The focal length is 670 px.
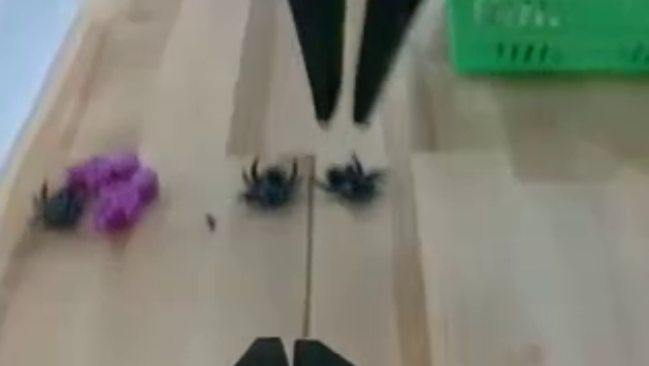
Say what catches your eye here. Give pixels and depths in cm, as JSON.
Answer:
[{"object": "black spider", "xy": [58, 207], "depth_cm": 28.9}]

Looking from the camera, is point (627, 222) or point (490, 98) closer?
point (627, 222)

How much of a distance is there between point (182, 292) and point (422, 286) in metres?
0.09

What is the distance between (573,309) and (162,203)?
172mm

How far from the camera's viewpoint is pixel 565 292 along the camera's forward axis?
0.26 metres

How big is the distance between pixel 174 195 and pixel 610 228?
18.2cm

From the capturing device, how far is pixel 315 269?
0.879 ft

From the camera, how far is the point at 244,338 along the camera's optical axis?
0.799 feet

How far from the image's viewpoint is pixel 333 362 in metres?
0.09

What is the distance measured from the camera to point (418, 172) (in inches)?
12.17

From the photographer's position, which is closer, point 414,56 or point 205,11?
point 414,56

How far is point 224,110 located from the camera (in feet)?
1.13

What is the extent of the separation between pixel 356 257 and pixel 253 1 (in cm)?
21.8

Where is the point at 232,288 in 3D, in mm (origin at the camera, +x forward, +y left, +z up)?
(260, 37, -42)

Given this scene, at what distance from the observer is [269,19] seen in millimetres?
410

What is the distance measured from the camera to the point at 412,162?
31.5 centimetres

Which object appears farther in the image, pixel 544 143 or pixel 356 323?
pixel 544 143

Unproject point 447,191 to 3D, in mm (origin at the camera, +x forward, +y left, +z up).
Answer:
(301, -52, -4)
